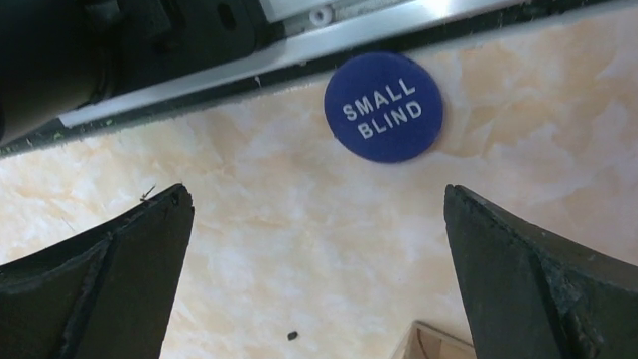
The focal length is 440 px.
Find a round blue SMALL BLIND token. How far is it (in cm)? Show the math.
Location: (384, 109)
Edge pixels: (325, 107), (442, 107)
Apparent span = 442 - 325 = 117 px
Physical span ≈ 4.7 cm
Depth = focal length * physical span / apparent span = 440 * 4.7 / 117 = 17.7 cm
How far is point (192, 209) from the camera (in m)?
0.151
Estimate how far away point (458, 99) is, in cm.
16.5
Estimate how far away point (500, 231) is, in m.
0.101
